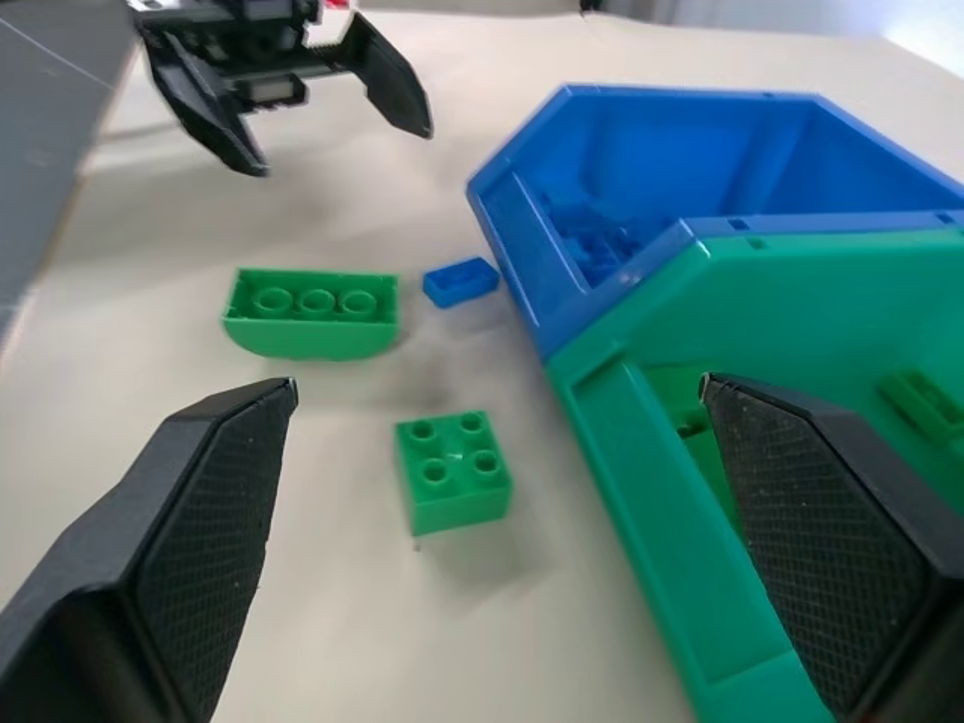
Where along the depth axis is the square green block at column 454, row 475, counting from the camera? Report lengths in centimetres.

Depth: 18.2 centimetres.

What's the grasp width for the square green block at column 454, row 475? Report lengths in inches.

The square green block at column 454, row 475: about 1.2 inches.

